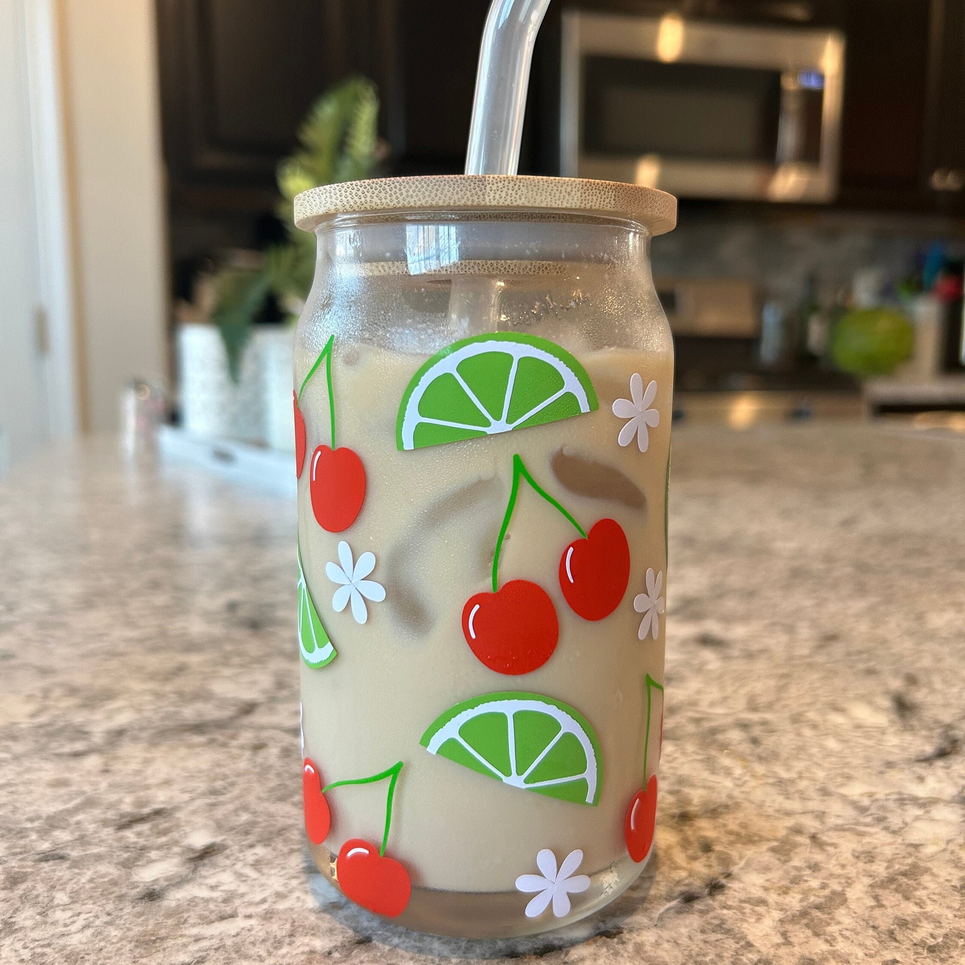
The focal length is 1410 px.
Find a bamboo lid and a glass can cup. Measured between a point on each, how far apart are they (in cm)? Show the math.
Bamboo lid: at (488, 198), depth ≈ 26.2 cm
Glass can cup: at (480, 546), depth ≈ 27.4 cm
Offset across the image ≈ 6.5 cm
Depth offset = 27.4 - 26.2 = 1.2 cm
Total distance = sqrt(offset across the image^2 + depth offset^2) = sqrt(6.5^2 + 1.2^2) = 6.6 cm
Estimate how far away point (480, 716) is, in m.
0.279
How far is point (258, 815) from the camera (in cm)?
33.5
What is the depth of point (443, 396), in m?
0.270
